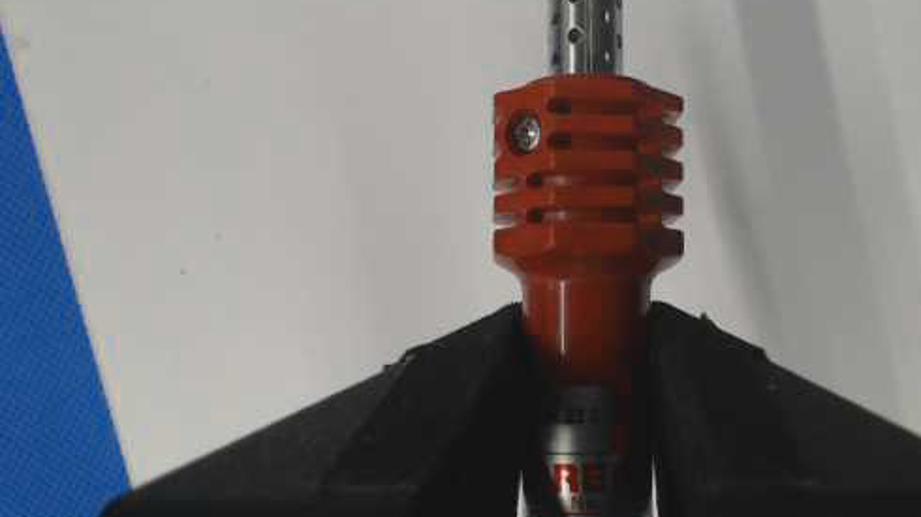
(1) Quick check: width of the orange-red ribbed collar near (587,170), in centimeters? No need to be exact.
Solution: The orange-red ribbed collar near (587,170) is approximately 2 cm in width.
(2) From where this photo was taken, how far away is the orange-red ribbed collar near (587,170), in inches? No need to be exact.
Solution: The distance from the camera to the orange-red ribbed collar near (587,170) is 6 in.
